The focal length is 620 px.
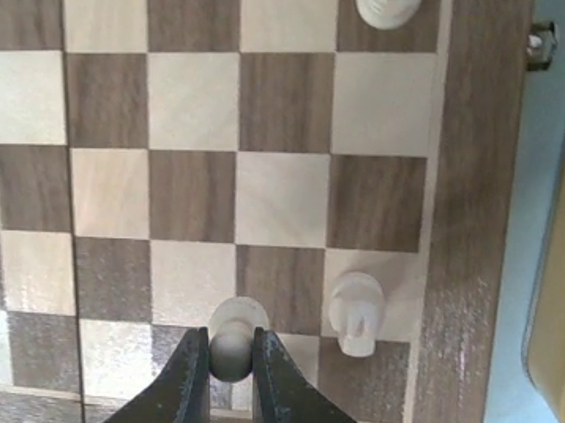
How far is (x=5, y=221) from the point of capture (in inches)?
8.43

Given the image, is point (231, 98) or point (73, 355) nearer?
point (231, 98)

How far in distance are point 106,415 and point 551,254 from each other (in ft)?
0.550

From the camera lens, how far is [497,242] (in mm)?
197

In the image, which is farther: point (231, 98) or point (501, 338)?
point (501, 338)

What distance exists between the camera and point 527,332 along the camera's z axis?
8.76 inches

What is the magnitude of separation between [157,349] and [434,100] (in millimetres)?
124

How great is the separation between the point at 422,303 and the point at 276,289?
1.87 inches

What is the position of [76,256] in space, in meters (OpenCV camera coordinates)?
(-0.073, 0.016, 0.213)

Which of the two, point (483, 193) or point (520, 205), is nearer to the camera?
point (483, 193)

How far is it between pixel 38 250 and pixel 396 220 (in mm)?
124

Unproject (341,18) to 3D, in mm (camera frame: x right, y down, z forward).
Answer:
(17, -57, 192)

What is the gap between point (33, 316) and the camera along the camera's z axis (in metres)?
0.219

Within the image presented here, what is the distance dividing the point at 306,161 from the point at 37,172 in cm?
9.3

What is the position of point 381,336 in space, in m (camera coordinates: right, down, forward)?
(0.033, 0.042, 0.206)

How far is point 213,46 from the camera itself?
0.197 m

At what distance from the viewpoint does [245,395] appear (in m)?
0.214

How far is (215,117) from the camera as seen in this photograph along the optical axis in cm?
20.0

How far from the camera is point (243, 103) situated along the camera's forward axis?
0.652 ft

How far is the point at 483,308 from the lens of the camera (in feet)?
0.659

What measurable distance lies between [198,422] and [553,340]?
5.81 inches
